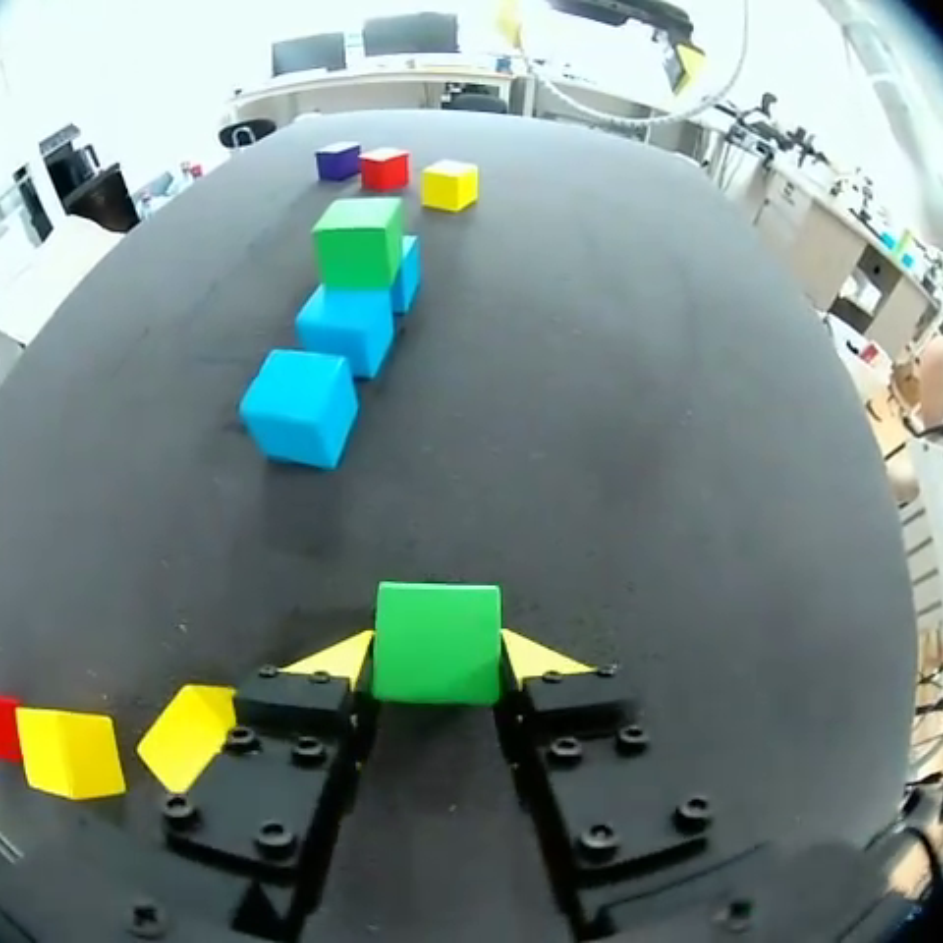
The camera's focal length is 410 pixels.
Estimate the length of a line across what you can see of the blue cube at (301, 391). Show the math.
Actual size ≈ 4.1 cm
Edges: (289, 463), (308, 352)
Size in pixels = √((308 - 289)² + (463 - 352)²) = 113 px
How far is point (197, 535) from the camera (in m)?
0.14
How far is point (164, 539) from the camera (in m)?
0.14
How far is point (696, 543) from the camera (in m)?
0.14
